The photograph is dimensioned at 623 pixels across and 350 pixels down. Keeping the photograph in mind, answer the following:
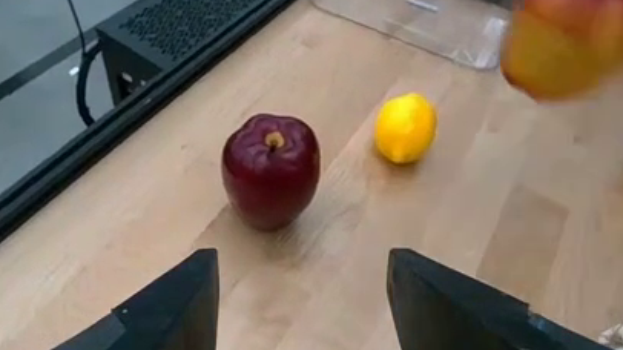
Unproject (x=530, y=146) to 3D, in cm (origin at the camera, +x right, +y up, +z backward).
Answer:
(20.1, 2.6, -48.6)

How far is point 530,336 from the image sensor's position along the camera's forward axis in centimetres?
6.9

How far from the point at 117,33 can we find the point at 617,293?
92.5 centimetres

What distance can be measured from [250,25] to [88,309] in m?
0.342

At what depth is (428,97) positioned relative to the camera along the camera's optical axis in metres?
0.515

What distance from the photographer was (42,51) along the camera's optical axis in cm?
178.4

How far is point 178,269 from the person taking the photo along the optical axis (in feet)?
0.297

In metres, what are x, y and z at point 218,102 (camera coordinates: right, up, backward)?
(-0.089, 0.069, -0.468)

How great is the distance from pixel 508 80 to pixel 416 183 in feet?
0.423

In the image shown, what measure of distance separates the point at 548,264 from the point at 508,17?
0.818ft

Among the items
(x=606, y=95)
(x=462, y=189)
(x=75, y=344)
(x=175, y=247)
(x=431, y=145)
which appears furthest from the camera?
(x=606, y=95)

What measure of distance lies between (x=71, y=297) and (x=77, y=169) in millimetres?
111

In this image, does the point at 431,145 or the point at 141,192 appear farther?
the point at 431,145

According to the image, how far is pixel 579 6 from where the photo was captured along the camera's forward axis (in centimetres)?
29.0

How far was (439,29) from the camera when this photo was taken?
0.549 metres

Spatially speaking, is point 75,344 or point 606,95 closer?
point 75,344

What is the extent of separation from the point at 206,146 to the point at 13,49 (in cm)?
174.8

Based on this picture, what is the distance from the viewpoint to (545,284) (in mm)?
385

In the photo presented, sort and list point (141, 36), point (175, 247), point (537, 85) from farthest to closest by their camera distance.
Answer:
point (141, 36)
point (175, 247)
point (537, 85)

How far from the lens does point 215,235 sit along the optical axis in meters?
0.370

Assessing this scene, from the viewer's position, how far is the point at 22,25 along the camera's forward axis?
187.3 centimetres

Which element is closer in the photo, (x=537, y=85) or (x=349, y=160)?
(x=537, y=85)

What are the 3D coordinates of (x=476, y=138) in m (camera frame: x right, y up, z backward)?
(0.152, 0.033, -0.484)
